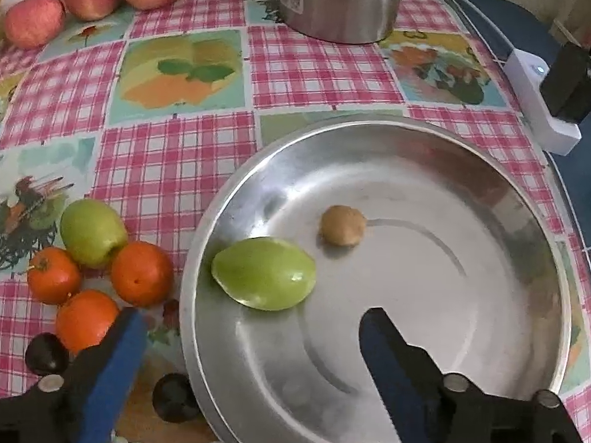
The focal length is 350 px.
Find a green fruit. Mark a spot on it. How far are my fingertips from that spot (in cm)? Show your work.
Where the fingertips would meet: at (253, 318), depth ≈ 12.9 cm
Green fruit: at (265, 273), depth ≈ 17.1 cm
Forward = object depth - fingertip depth = 17.1 - 12.9 = 4.2 cm
Right of the fingertips ≈ 0.6 cm
Down from the fingertips ≈ -1.1 cm
Total distance = √(forward² + right² + down²) = √(4.2² + 0.6² + (-1.1)²) = 4.4 cm
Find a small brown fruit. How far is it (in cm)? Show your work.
Position in the image: (342, 224)
Edges: (319, 224), (365, 229)
Apparent size = √((365 - 319)² + (229 - 224)²) = 46 px
Actual size ≈ 2.8 cm
Distance = focal length · actual size / apparent size = 350 · 2.8 / 46 = 21.3 cm
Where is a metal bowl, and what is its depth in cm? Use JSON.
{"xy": [504, 183], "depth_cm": 19.0}
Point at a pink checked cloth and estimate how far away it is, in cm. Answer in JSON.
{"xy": [161, 166], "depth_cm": 24.5}
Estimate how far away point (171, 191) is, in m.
0.235
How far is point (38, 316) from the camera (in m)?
0.202
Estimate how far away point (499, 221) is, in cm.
19.6
